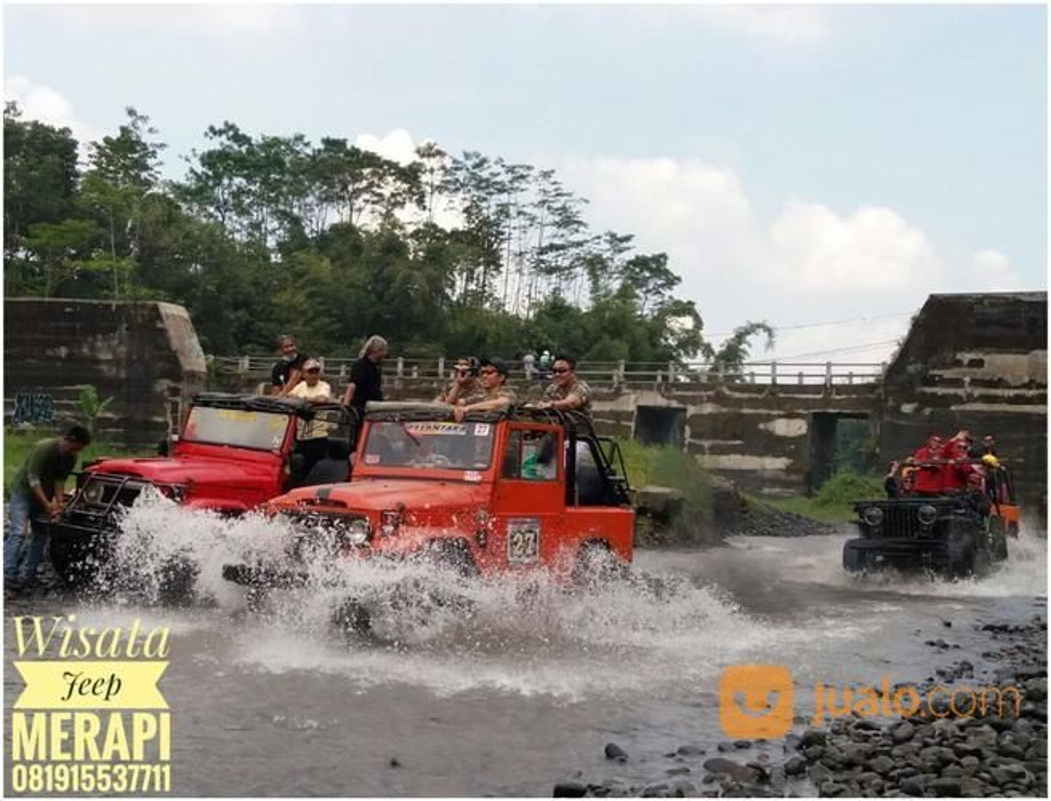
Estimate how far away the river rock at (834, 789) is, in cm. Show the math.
Endpoints: (819, 789), (853, 790)
Real span ≈ 18.1 cm
Apparent span = √((853 - 819)² + (790 - 789)²) = 34 px
Focal length ≈ 1280 px
Distance = focal length · real span / apparent span = 1280 · 18.1 / 34 = 681.4 cm
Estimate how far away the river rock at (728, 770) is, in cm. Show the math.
Endpoints: (704, 763), (758, 777)
Real span ≈ 31.0 cm
Apparent span = √((758 - 704)² + (777 - 763)²) = 56 px
Distance = focal length · real span / apparent span = 1280 · 31.0 / 56 = 708.6 cm
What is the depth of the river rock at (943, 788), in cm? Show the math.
Endpoints: (929, 790), (961, 789)
Real span ≈ 17.0 cm
Apparent span = √((961 - 929)² + (790 - 789)²) = 32 px
Distance = focal length · real span / apparent span = 1280 · 17.0 / 32 = 680.0 cm
